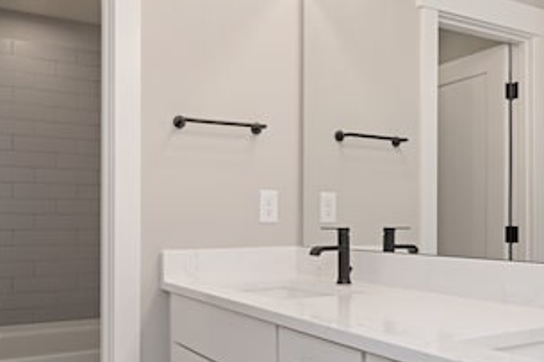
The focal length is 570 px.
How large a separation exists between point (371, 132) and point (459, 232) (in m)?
0.53

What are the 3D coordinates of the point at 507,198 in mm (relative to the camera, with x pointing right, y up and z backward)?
(637, -52, -1570)

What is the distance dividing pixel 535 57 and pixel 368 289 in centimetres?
81

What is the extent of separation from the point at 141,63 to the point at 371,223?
97 cm

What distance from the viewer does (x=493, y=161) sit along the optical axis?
1.63 m

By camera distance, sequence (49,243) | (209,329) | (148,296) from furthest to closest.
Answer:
(49,243), (148,296), (209,329)

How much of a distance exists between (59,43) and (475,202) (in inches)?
122

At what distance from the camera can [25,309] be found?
141 inches

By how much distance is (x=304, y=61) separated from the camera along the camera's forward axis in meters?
2.26

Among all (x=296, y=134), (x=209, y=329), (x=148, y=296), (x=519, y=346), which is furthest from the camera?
(x=296, y=134)

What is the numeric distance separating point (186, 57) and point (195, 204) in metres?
0.52

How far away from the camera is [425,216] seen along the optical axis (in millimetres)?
1806

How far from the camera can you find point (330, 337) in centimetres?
112

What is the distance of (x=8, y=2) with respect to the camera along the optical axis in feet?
11.4

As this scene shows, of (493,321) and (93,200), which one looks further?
(93,200)

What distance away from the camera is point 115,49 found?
188 centimetres

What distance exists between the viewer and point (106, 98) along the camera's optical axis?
190 cm

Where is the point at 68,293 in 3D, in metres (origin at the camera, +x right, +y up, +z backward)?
(-1.39, -0.77, -3.74)

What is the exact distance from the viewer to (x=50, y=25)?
377cm

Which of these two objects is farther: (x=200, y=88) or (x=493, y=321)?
(x=200, y=88)

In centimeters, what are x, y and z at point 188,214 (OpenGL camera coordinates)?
(-30, -12, -199)

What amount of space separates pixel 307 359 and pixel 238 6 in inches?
55.7

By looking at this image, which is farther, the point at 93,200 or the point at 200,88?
the point at 93,200
